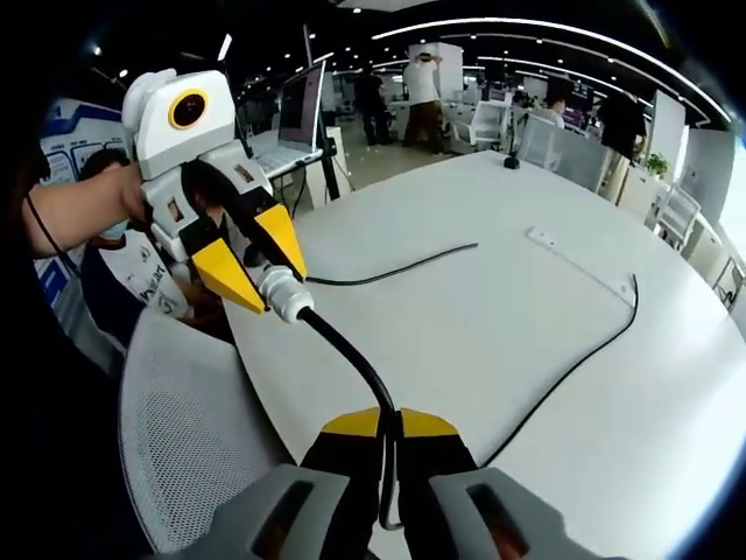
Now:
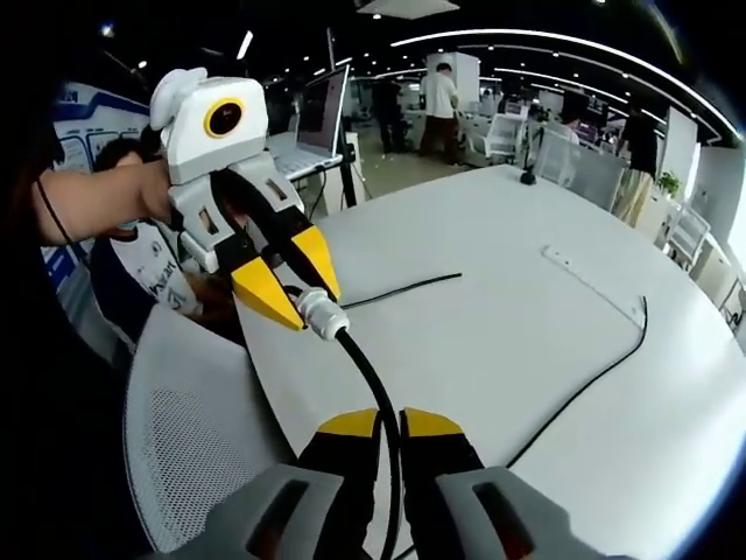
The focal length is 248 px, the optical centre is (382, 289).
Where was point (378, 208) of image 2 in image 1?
[360, 198]
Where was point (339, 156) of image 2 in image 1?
[320, 151]
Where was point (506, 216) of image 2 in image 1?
[490, 200]
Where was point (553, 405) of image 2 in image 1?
[544, 387]
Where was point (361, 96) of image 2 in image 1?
[344, 90]
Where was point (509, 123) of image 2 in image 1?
[494, 109]
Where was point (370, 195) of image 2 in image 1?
[353, 187]
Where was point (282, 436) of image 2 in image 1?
[274, 431]
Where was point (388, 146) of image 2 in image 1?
[372, 138]
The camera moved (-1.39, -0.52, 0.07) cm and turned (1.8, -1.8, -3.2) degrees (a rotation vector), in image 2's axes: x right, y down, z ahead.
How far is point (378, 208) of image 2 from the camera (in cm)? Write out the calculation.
Match in image 1: (360, 198)
Lens distortion: small
With the camera's turn undone = (360, 198) rotated by (-1.8, 1.8, 3.2) degrees = (373, 206)
Disparity in x = 373 − 378 = -5 px, too small to triangulate
Estimated depth ≈ 63.9 cm
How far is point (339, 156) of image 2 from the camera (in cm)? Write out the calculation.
Match in image 1: (320, 151)
Lens distortion: too large to triangulate
Estimated depth ≈ 53.5 cm
